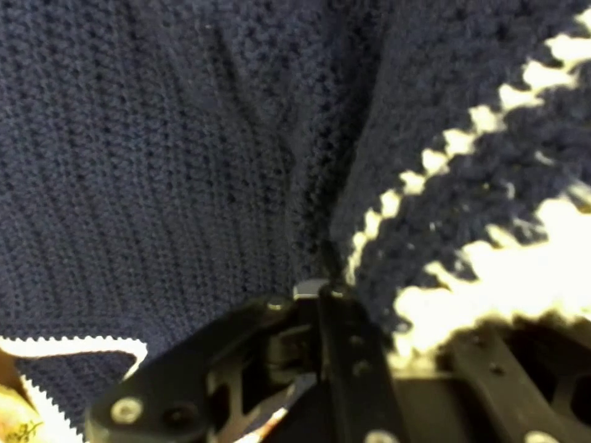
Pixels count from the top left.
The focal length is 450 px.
The distance between the lens and the spot at x=179, y=291 is 12.5 inches.
In the comparison between the spot at x=91, y=216 and the spot at x=466, y=349, the closer to the camera is the spot at x=466, y=349.
When the spot at x=128, y=360 and the spot at x=168, y=400 are compared by camera distance, the farther is the spot at x=128, y=360.
The distance of the spot at x=168, y=400 from the spot at x=108, y=56 is about 8.2 inches.
